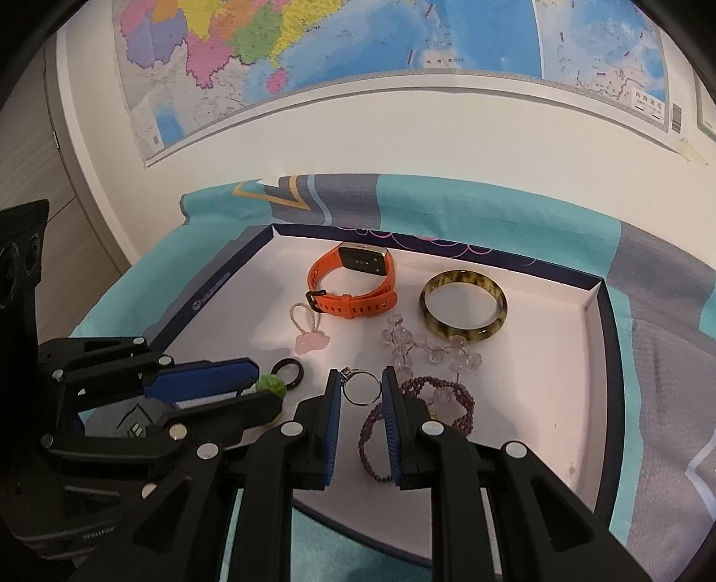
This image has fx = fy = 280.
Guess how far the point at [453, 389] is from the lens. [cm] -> 12.7 centimetres
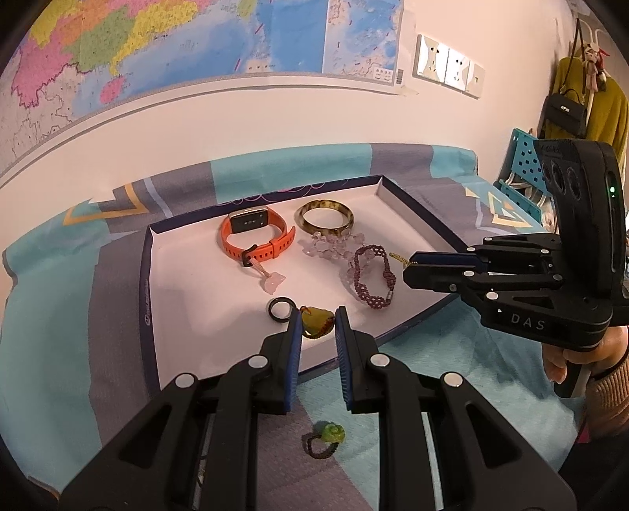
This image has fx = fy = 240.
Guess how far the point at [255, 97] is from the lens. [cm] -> 25.6 centimetres
